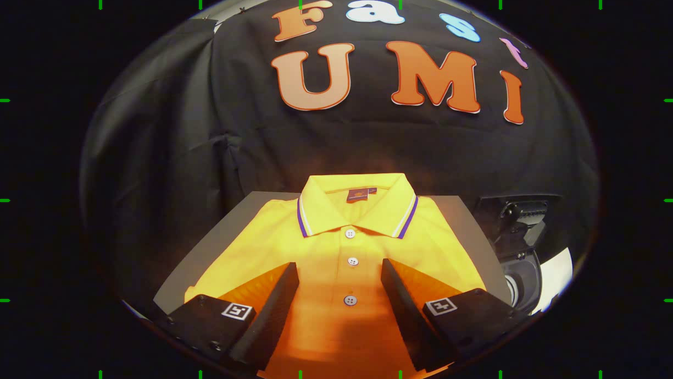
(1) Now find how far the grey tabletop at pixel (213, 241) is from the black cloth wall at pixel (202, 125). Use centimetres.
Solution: 57.4 cm.
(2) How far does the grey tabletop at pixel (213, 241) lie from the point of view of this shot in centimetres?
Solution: 23.2 cm.
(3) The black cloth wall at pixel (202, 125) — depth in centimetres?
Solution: 50.1 cm.
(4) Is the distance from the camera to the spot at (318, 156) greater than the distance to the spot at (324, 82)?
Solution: Yes.
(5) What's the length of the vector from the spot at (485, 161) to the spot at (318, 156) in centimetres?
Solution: 75.0 cm.
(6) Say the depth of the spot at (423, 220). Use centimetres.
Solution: 23.0 cm.
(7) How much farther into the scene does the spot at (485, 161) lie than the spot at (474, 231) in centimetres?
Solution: 36.3 cm.
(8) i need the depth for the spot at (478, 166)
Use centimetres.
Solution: 58.8 cm.
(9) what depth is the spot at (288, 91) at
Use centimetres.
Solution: 54.6 cm.
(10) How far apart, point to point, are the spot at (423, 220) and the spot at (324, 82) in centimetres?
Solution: 58.3 cm.
